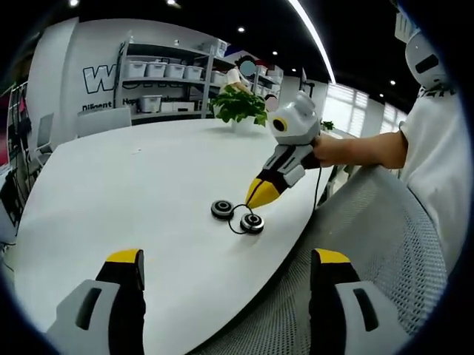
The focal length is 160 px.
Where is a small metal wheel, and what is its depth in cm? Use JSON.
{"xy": [221, 208], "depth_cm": 28.5}
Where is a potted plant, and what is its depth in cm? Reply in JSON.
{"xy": [241, 107], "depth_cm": 85.9}
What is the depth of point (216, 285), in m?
0.171
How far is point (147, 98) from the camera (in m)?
1.821
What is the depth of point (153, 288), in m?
0.146
